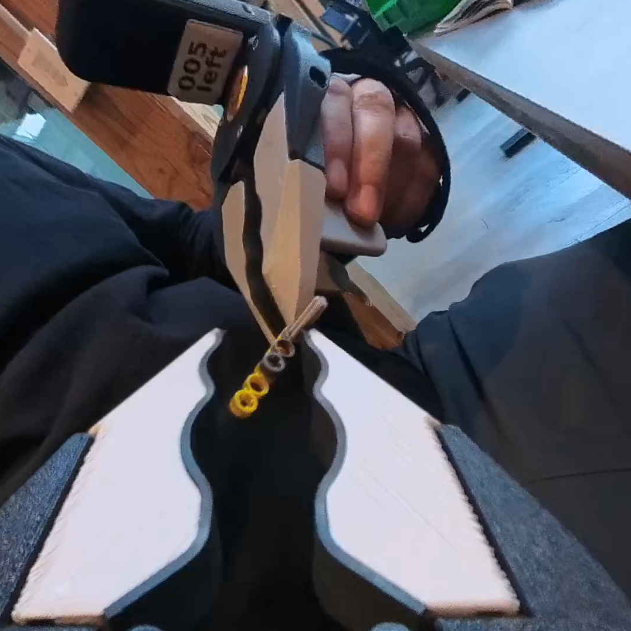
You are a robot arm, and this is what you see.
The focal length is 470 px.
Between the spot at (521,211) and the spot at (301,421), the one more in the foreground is the spot at (301,421).
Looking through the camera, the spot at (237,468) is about 172 mm away.
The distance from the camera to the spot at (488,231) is 1611 mm.
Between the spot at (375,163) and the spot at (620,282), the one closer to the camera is the spot at (375,163).
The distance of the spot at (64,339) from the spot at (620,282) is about 285 mm.
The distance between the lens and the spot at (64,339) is 191 mm.
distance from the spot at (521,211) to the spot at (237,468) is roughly 1567 mm
